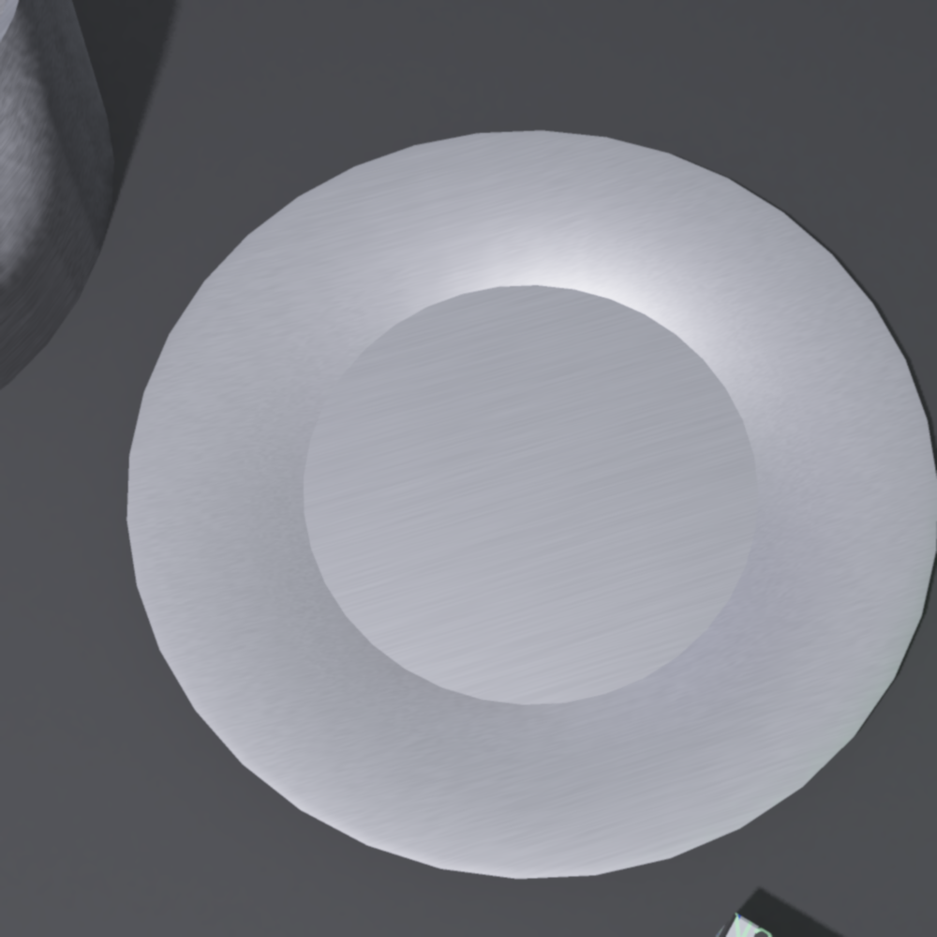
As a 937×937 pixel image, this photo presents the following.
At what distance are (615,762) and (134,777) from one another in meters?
0.13

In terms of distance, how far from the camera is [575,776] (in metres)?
0.45

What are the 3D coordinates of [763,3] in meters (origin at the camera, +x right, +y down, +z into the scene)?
(0.096, -0.152, 0.562)

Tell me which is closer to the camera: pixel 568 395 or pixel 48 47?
pixel 48 47

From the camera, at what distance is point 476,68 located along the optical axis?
55.3 centimetres

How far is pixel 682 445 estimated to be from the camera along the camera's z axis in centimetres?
49.5

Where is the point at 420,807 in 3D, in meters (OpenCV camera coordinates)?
(-0.013, 0.088, 0.445)

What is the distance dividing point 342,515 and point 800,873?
6.24 inches

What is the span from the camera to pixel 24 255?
0.48 metres

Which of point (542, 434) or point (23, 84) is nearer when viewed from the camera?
point (23, 84)

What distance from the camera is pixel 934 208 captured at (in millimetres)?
530

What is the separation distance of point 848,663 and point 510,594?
0.09m

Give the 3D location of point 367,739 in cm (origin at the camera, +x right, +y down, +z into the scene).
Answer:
(-2.7, 7.2, 45.4)

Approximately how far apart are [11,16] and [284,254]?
117mm

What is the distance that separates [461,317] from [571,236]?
0.04 m

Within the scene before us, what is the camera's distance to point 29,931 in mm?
446

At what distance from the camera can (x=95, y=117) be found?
0.51m

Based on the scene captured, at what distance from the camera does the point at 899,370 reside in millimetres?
492

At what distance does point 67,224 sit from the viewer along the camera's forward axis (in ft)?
1.62

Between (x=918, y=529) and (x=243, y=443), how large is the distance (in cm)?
19.1
